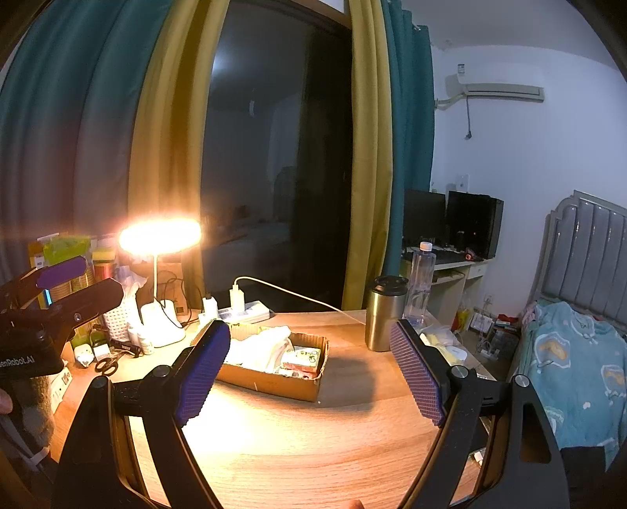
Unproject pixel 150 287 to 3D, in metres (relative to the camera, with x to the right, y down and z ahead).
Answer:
(-0.419, 0.083, 0.530)

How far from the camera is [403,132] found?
1.033 metres

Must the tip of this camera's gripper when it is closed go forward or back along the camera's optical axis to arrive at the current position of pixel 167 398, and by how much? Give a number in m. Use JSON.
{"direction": "back", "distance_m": 0.069}

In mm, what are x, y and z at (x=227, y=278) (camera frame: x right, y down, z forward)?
(-348, 93, 970)

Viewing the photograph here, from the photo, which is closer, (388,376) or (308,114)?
(388,376)

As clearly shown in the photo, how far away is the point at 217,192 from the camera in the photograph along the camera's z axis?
0.892 m

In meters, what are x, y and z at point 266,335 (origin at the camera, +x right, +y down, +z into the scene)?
(-0.085, 0.155, 0.448)

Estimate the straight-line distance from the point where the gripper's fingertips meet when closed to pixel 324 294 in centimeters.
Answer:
112.4

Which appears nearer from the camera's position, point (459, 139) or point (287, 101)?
point (287, 101)

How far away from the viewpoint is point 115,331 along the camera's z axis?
41.9 cm

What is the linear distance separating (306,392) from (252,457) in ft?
0.486

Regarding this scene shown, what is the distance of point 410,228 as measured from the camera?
150.6 cm

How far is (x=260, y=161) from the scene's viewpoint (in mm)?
975

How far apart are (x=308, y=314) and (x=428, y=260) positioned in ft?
1.205

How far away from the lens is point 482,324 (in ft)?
5.377

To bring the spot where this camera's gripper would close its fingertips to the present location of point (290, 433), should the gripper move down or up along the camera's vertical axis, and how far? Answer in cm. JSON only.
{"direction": "down", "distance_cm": 24.3}

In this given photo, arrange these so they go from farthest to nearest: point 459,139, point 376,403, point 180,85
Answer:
point 459,139, point 180,85, point 376,403

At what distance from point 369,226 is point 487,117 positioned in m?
1.681

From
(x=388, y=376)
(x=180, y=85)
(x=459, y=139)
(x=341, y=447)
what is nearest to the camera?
(x=341, y=447)

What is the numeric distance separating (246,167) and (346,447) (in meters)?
0.995

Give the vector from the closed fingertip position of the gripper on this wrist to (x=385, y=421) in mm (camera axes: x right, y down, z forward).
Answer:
(125, 243, 193)

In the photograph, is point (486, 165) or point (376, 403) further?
point (486, 165)

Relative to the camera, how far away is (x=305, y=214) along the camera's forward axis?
1.128 meters

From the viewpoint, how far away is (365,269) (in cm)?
110.5

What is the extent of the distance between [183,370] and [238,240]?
0.946m

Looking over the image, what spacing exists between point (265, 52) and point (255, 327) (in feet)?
4.111

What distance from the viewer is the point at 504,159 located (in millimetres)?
1370
